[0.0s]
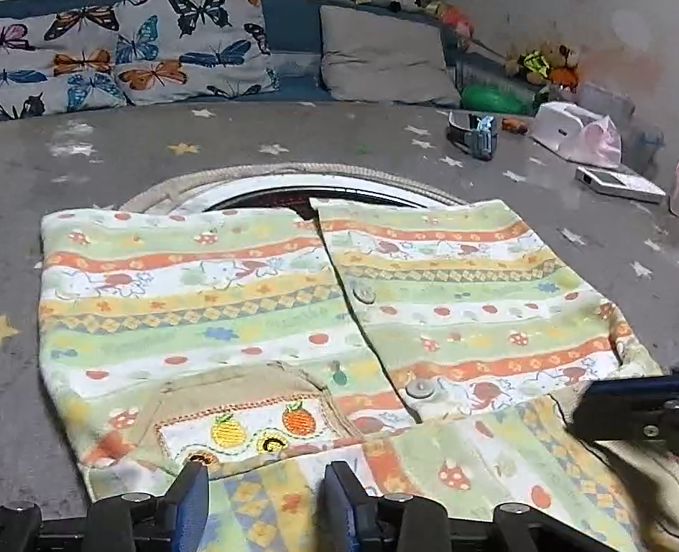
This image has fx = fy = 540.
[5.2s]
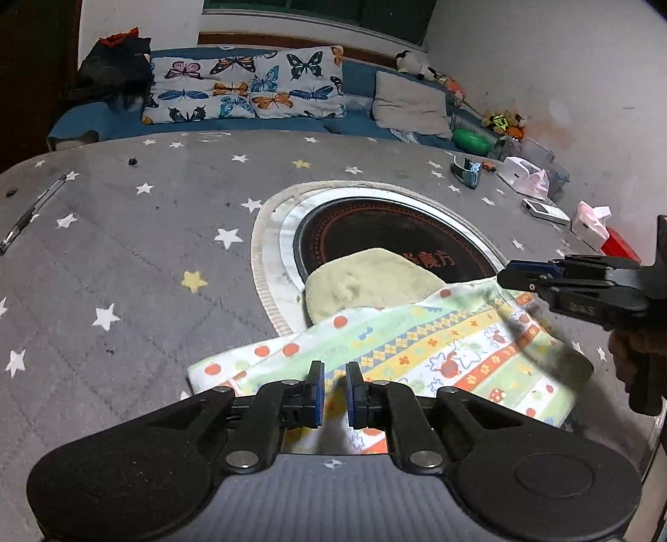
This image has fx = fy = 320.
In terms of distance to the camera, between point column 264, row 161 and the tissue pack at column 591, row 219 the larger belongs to the tissue pack at column 591, row 219.
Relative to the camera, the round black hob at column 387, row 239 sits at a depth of 31.9cm.
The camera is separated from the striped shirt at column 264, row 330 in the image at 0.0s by 23.8cm.
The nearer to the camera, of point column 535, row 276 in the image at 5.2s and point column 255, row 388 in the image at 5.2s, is point column 255, row 388 in the image at 5.2s.
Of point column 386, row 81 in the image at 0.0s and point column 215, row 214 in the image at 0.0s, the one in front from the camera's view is point column 215, row 214 in the image at 0.0s.
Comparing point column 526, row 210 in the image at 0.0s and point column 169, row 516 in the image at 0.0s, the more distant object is point column 526, row 210 in the image at 0.0s.
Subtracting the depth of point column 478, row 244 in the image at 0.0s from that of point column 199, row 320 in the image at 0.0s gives -12.8cm.
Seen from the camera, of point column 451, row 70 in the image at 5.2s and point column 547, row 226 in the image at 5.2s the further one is point column 451, row 70 in the image at 5.2s.
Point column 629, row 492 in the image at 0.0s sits 18.3cm from the camera.
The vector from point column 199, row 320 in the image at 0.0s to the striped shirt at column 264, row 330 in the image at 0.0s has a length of 3.0cm.
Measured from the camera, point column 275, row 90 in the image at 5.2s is 150.5cm away.
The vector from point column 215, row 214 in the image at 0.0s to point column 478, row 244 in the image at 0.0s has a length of 17.7cm.
